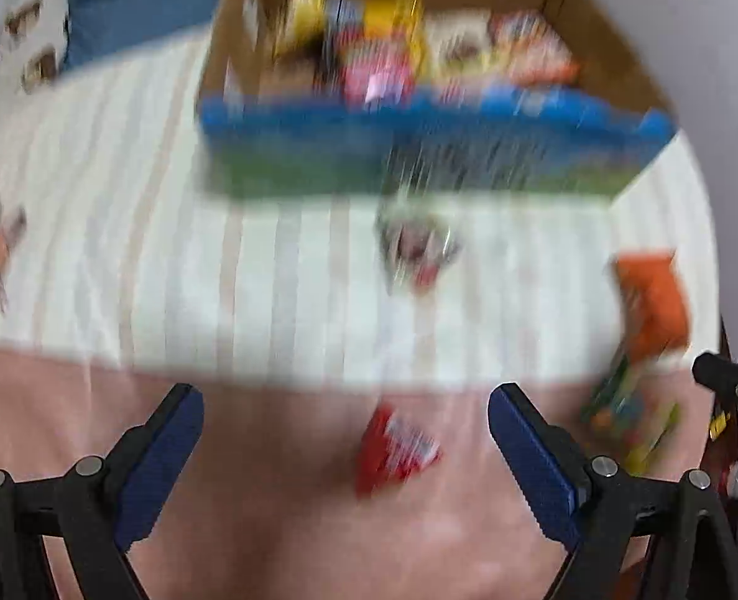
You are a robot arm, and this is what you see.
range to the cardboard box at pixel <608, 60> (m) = 0.249
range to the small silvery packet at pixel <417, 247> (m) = 0.274
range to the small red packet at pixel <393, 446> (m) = 0.231
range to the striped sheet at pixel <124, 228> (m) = 0.245
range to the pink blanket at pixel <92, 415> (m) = 0.205
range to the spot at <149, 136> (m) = 0.275
